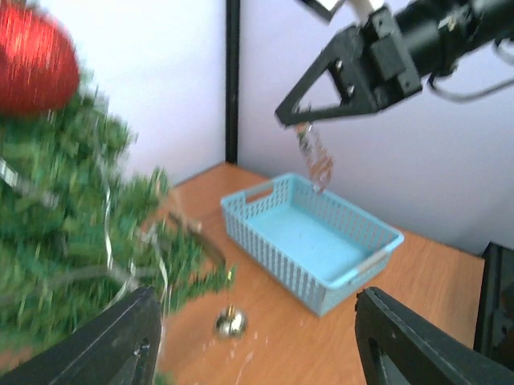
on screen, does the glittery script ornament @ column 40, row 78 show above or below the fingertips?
above
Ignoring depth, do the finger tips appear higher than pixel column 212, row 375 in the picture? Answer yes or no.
yes
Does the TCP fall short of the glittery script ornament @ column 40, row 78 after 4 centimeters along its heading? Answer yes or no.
yes
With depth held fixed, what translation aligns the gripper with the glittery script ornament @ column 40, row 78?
9.4 centimeters left, then 6.1 centimeters up
